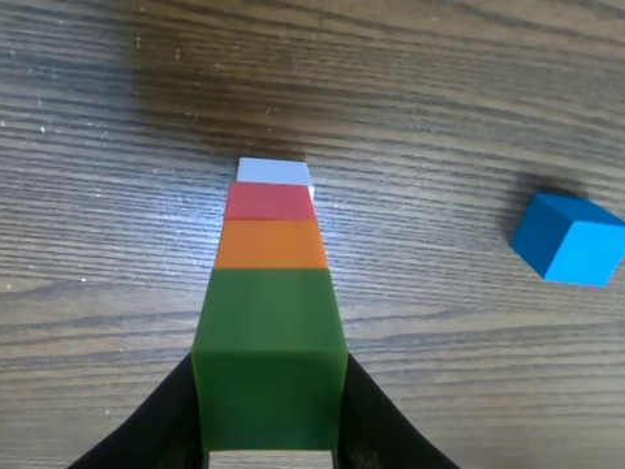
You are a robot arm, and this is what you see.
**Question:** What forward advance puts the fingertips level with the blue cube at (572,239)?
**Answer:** 6.4 cm

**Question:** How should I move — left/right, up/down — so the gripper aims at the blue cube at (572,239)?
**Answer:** right 10.6 cm, up 0.1 cm

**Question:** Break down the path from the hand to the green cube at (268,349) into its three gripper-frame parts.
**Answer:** left 0.1 cm, up 2.2 cm, back 1.7 cm

